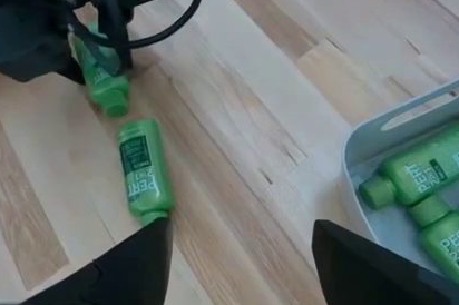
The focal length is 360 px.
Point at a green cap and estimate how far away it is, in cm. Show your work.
Pixel: (378, 190)
Opposite edges: (365, 201), (392, 183)
Apparent span = sqrt((392 - 365)^2 + (201 - 183)^2) = 32 px
Real span ≈ 2.2 cm
Depth = focal length * real span / apparent span = 360 * 2.2 / 32 = 24.8 cm
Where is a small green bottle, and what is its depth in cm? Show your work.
Pixel: (149, 196)
Opposite edges: (125, 176), (165, 168)
Apparent span = sqrt((165 - 125)^2 + (176 - 168)^2) = 41 px
Real span ≈ 3.4 cm
Depth = focal length * real span / apparent span = 360 * 3.4 / 41 = 29.9 cm
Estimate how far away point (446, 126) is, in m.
0.268
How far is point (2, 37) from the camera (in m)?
0.236
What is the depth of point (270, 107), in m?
0.319
